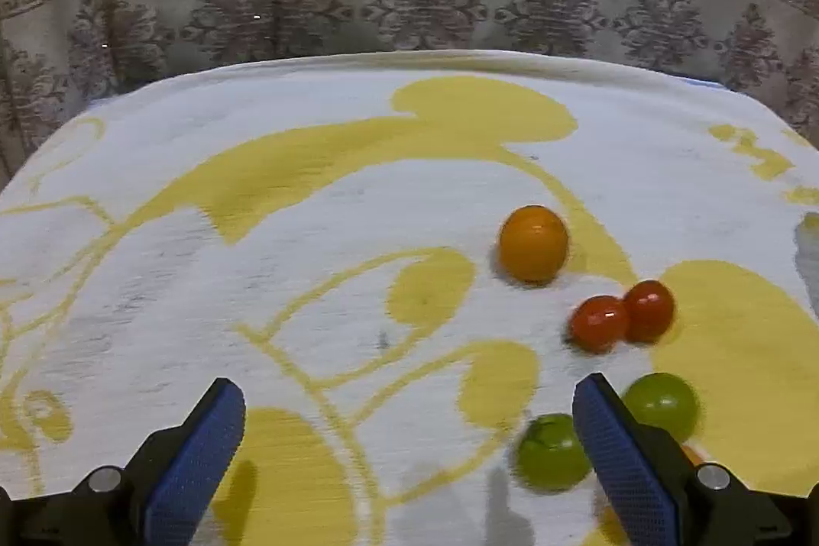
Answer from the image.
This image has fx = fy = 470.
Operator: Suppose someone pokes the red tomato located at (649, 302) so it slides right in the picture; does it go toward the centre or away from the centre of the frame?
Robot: away from the centre
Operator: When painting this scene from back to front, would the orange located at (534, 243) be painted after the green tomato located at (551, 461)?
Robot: no
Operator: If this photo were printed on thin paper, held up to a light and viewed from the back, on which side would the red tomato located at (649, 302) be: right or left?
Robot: left
